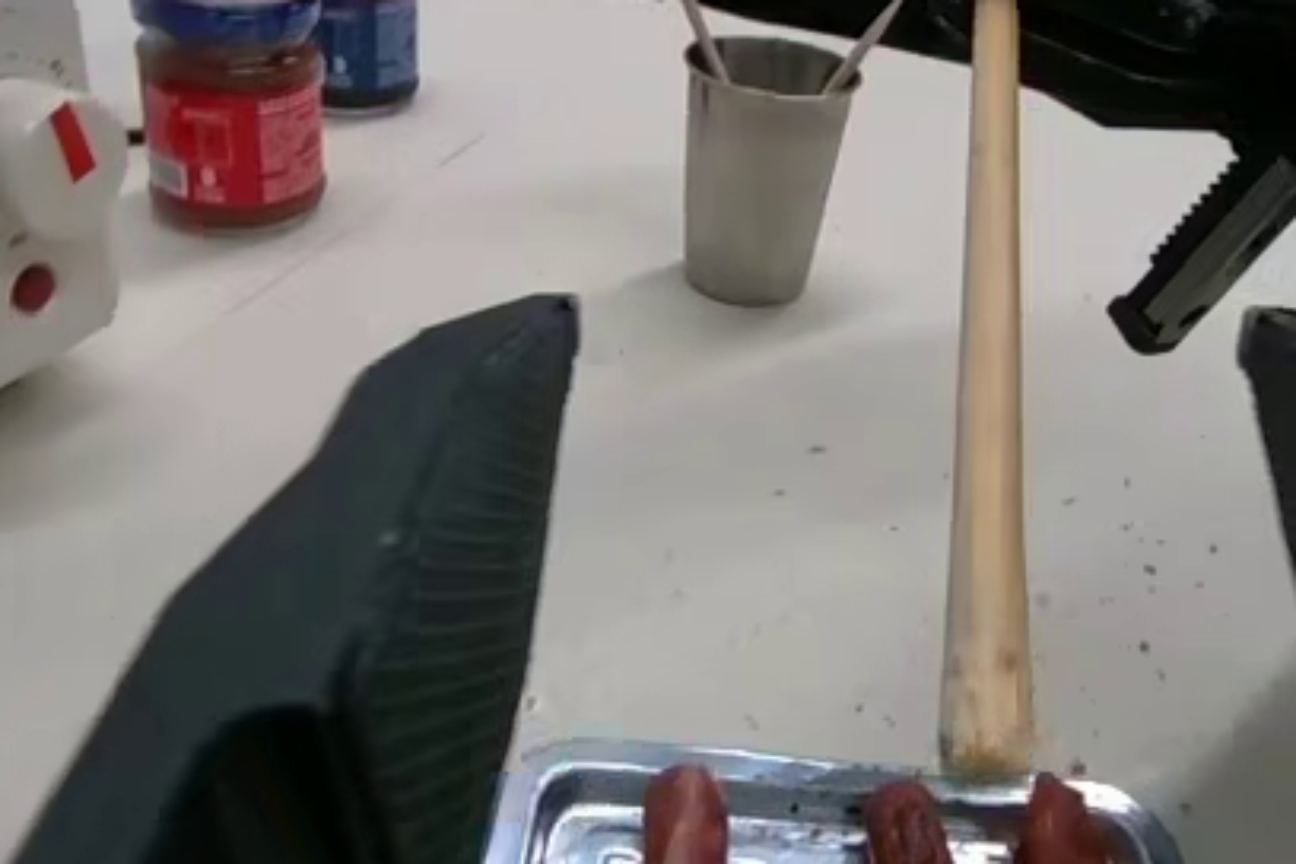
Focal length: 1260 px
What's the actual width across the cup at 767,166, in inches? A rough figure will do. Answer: 2 in
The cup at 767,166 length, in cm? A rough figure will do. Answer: 10 cm
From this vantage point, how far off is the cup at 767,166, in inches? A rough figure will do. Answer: 17 in
